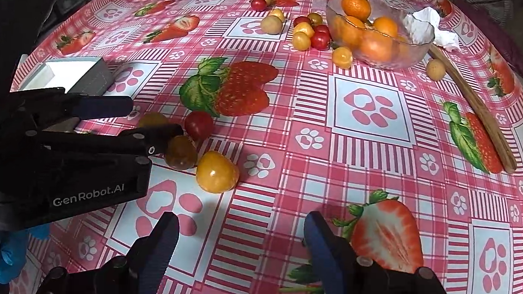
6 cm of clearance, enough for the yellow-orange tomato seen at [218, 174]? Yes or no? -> Yes.
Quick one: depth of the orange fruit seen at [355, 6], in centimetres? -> 19.1 cm.
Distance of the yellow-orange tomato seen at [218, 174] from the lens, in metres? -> 0.126 m.
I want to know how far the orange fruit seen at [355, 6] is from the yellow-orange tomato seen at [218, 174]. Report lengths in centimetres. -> 23.6 cm.
